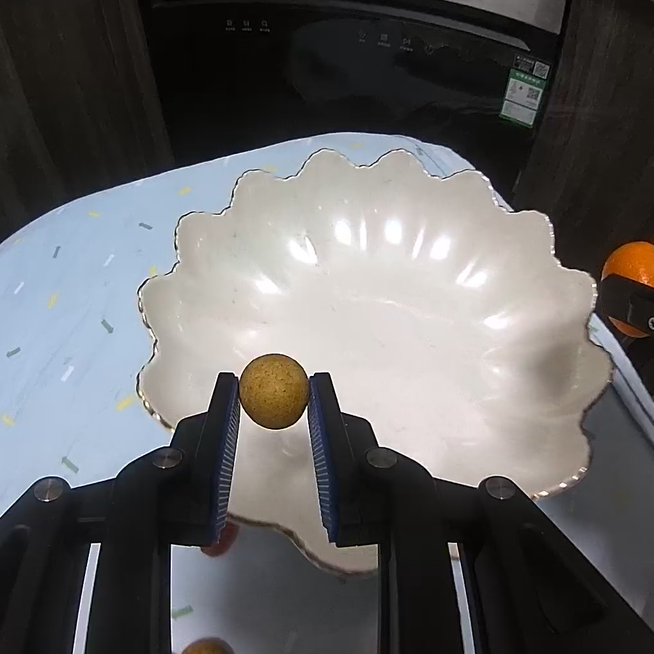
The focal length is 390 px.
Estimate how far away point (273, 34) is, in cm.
43.7
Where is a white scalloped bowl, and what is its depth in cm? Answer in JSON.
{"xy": [442, 315], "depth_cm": 26.0}
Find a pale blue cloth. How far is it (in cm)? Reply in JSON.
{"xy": [48, 344], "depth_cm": 27.1}
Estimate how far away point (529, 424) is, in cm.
18.5
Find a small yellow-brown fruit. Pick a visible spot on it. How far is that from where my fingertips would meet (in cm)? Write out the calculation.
Where the fingertips would meet: at (269, 386), depth ≈ 13.1 cm
Small yellow-brown fruit: at (272, 385), depth ≈ 10.6 cm
Forward = object depth - fingertip depth = 10.6 - 13.1 = -2.5 cm
Right of the fingertips ≈ 0.1 cm
Down from the fingertips ≈ -0.7 cm
Total distance = sqrt(forward^2 + right^2 + down^2) = sqrt((-2.5)^2 + 0.1^2 + (-0.7)^2) = 2.6 cm
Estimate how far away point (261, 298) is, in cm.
28.0
